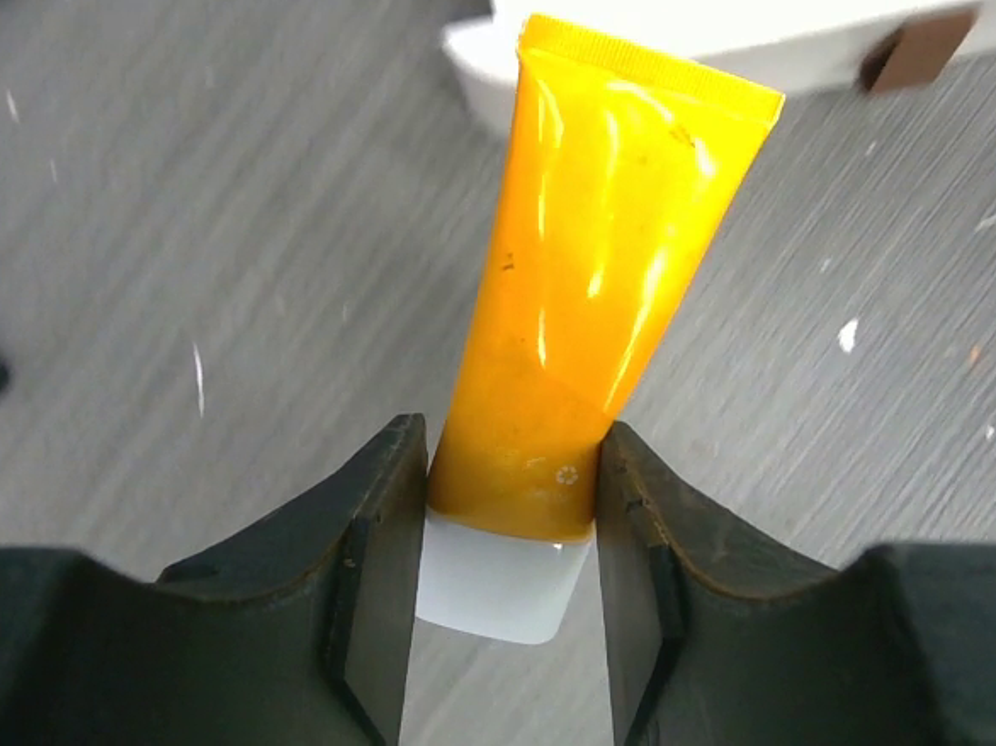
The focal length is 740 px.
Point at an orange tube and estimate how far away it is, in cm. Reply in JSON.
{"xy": [641, 126], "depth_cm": 11.6}
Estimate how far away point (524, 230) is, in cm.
12.0
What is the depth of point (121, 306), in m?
0.27
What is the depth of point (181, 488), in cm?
27.7
